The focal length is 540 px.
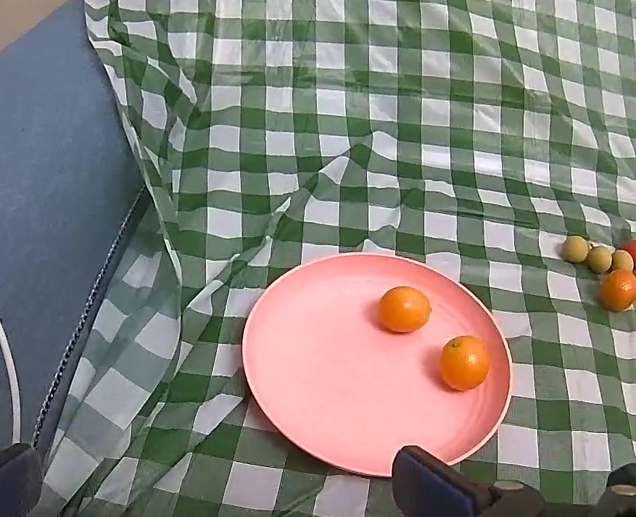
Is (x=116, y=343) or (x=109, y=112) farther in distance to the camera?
(x=109, y=112)

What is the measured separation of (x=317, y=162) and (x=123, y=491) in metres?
0.388

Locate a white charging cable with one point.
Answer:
[3,350]

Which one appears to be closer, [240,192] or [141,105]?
[141,105]

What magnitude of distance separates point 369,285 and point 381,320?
38mm

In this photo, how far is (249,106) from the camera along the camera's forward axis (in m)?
0.580

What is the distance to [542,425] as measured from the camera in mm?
365

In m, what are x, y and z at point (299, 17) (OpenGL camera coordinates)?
(-0.012, 0.283, -0.590)

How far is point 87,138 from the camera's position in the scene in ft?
1.244

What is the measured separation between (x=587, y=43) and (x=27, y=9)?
941 mm

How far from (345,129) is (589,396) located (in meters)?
0.378

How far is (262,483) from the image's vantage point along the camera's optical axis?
0.318 m

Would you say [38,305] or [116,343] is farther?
[116,343]

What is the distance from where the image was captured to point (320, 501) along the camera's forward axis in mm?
313

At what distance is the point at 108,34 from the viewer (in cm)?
48.1

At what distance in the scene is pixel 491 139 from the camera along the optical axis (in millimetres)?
601

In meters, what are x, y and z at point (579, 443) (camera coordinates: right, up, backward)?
(0.200, -0.128, -0.351)

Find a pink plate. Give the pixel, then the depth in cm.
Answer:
(329,372), 38.2 cm

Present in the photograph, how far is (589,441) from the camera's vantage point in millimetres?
350
